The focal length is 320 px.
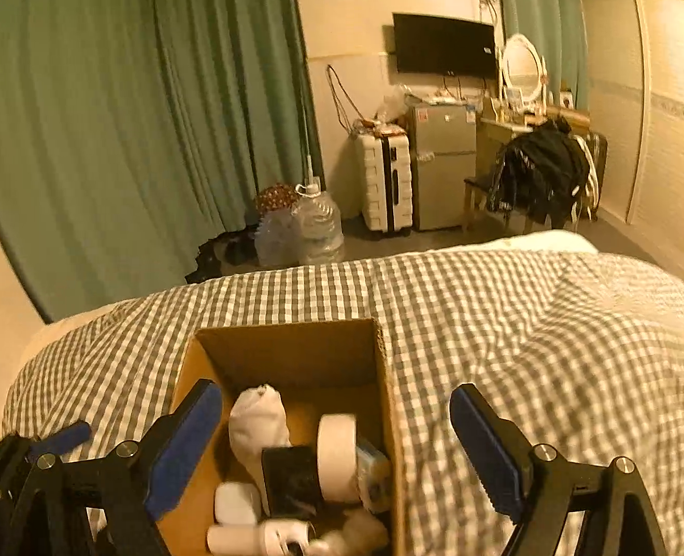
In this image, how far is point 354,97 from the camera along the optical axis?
6.022 ft

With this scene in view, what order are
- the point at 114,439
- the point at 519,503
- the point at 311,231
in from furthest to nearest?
1. the point at 311,231
2. the point at 114,439
3. the point at 519,503

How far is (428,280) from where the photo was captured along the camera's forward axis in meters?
0.442

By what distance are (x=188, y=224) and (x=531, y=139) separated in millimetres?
1977

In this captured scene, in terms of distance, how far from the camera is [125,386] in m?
0.311

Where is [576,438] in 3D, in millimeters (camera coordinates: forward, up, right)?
(206, -143, 218)

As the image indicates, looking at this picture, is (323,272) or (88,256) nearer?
(323,272)

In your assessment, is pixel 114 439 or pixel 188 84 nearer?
pixel 114 439

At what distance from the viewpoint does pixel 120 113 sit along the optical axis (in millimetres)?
1094

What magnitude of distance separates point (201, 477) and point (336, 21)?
2253 millimetres

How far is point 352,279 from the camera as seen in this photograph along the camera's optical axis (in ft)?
1.561

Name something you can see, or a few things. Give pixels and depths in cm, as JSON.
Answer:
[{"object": "white tube", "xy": [255, 540], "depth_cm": 19.8}, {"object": "dark container", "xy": [294, 483], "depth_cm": 22.0}, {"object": "checked bed", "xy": [571, 343], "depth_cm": 28.6}, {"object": "small white case", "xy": [237, 503], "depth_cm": 23.7}, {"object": "box", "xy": [286, 348], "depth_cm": 30.6}]

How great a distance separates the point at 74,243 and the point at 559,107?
293.2 cm

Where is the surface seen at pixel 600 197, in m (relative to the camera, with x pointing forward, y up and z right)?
(1.929, 0.699, 2.134)

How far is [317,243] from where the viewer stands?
1.664 meters

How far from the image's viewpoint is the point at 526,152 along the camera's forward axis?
1.058 meters

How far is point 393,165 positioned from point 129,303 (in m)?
1.532

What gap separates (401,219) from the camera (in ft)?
6.242
